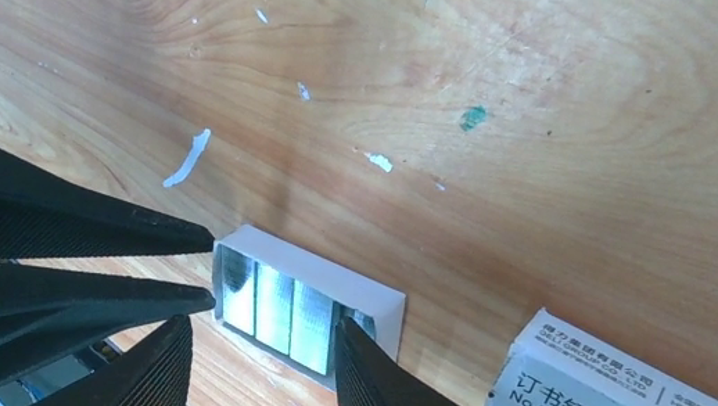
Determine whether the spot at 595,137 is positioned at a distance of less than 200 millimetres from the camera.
Yes.
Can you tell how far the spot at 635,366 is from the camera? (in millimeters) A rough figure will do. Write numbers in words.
One hundred seventeen millimetres.
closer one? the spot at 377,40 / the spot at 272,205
The spot at 377,40.
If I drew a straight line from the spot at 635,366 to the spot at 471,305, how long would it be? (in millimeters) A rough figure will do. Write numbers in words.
Thirty-five millimetres.
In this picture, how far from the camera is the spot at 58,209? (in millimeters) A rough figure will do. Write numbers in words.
One hundred thirty-nine millimetres.
